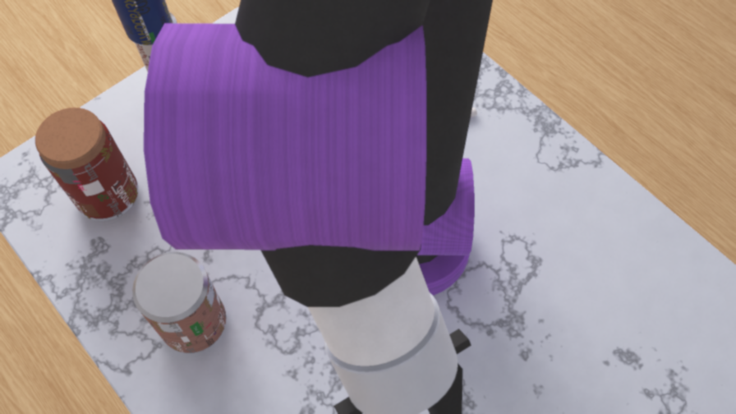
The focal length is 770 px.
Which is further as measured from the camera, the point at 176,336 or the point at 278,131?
the point at 176,336

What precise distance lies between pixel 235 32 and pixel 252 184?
0.066m

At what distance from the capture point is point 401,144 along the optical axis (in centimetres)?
29.4

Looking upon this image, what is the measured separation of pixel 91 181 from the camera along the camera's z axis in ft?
2.698

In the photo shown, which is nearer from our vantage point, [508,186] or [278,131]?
[278,131]

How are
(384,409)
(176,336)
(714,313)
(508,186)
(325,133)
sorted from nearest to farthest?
(325,133) < (384,409) < (176,336) < (714,313) < (508,186)

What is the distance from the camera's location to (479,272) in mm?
871

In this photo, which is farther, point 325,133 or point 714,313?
point 714,313

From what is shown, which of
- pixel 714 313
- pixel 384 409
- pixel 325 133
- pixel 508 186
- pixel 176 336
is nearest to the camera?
pixel 325 133

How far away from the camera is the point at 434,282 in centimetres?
82.9

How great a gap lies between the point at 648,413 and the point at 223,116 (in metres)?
0.658

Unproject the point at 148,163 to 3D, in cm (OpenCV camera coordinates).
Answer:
(-8.5, -1.7, 29.8)

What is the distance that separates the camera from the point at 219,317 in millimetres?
812

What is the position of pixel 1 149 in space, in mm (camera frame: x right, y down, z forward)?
(-912, -144, 1911)

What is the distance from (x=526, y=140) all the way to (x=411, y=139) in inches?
26.84

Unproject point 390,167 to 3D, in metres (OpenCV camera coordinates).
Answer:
(0.009, -0.015, 0.297)

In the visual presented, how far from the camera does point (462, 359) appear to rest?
32.47 inches

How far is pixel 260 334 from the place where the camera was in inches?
33.06

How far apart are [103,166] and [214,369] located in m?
0.247

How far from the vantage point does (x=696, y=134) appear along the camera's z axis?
1909 mm

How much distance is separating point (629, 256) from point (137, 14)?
0.603 m

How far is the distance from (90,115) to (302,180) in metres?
0.584

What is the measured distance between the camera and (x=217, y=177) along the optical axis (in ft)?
0.983
